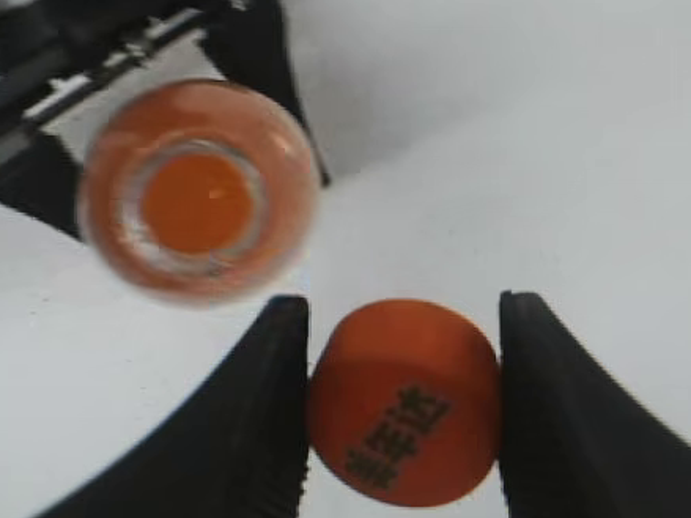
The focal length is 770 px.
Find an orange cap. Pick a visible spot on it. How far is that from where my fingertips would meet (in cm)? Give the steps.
Where the fingertips would meet: pixel (407, 356), depth: about 12.1 cm
Orange cap: pixel (406, 400), depth: about 10.5 cm
Forward = object depth - fingertip depth = 10.5 - 12.1 = -1.6 cm
Right of the fingertips: about 0.0 cm
Down from the fingertips: about 0.3 cm
Total distance = sqrt(forward^2 + right^2 + down^2) = sqrt((-1.6)^2 + 0.0^2 + 0.3^2) = 1.6 cm
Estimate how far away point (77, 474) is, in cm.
35.8
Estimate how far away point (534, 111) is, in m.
0.41
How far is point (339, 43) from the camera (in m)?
0.39
